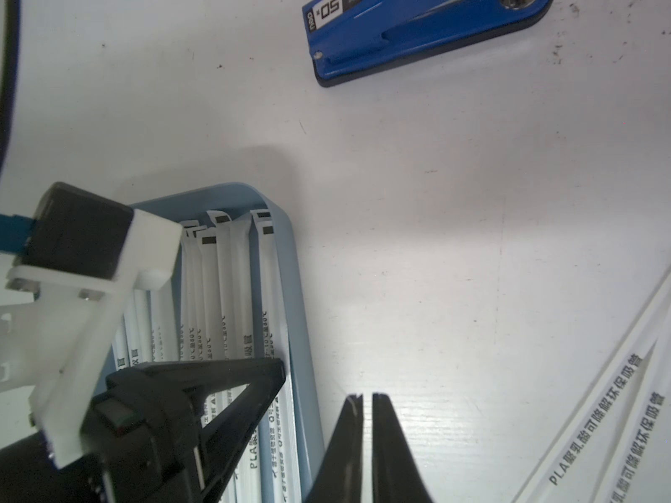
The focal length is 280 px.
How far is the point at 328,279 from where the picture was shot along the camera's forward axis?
0.20 m

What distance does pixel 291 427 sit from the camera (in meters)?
0.20

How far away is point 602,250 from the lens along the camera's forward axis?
15.8cm

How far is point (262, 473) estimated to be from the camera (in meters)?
0.21

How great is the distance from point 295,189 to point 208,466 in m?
0.15

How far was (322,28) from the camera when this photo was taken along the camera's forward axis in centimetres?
16.4

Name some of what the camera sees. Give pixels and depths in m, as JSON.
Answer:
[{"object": "box", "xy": [299, 335], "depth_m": 0.196}, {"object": "blue stapler", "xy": [414, 35], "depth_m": 0.174}]

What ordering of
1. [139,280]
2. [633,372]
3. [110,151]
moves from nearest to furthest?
1. [139,280]
2. [633,372]
3. [110,151]

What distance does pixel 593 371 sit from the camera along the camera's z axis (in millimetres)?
161

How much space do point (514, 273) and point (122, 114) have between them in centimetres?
31.4

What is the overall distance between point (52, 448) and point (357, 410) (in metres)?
0.11

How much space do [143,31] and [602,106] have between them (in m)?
0.33

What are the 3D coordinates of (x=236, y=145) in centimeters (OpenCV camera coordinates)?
(-7.2, -7.4, 21.6)

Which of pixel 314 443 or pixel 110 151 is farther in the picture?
pixel 110 151

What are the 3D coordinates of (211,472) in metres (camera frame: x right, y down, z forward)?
(-0.060, 0.101, 0.144)

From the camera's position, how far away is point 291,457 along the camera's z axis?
0.667 feet

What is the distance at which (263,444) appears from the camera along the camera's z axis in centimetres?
20.8

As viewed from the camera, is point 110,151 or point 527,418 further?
point 110,151
